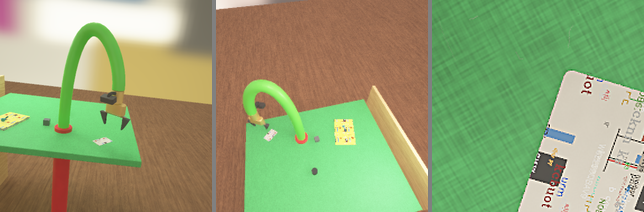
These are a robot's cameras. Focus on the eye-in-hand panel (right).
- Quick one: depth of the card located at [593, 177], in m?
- 0.232m
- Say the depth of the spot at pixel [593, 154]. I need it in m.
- 0.230m
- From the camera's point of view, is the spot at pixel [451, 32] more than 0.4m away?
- No
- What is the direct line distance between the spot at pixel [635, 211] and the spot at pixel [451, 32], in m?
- 0.110m
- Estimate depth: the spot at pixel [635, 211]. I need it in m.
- 0.237m
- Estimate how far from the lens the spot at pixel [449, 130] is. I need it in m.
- 0.223m
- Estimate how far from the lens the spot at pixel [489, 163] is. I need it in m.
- 0.227m
